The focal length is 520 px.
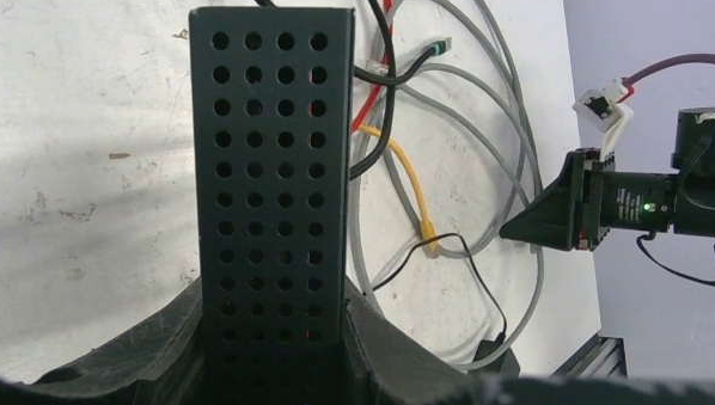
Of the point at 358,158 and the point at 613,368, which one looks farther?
the point at 613,368

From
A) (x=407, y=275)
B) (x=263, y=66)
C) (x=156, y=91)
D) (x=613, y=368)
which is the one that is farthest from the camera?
(x=613, y=368)

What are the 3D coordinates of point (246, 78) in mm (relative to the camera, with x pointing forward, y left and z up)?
(83, 18, 20)

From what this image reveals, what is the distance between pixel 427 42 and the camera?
533mm

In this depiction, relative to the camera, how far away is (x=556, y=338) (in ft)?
2.38

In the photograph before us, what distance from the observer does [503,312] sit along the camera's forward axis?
0.62m

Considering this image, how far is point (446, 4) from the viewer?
56.0 centimetres

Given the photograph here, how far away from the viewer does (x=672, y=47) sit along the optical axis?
77.8cm

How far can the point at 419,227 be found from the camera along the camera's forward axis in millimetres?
505

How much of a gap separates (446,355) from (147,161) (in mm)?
361

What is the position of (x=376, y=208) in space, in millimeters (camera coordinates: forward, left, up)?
(460, -15, -5)

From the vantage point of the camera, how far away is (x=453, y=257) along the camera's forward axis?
54.5cm

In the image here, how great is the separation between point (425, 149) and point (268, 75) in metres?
0.45

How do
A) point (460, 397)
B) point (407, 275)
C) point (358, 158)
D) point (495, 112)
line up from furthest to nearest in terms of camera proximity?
point (495, 112)
point (407, 275)
point (358, 158)
point (460, 397)

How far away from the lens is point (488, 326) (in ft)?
1.94

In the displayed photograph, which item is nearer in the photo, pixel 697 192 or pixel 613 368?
pixel 697 192

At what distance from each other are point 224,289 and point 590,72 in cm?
87.5

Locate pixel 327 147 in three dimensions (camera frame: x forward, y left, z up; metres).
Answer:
(0.086, 0.005, 0.009)

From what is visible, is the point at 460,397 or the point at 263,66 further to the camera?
the point at 263,66

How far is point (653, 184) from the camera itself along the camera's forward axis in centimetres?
51.1

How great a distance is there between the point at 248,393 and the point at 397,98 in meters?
0.42

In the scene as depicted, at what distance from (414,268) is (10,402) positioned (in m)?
0.47
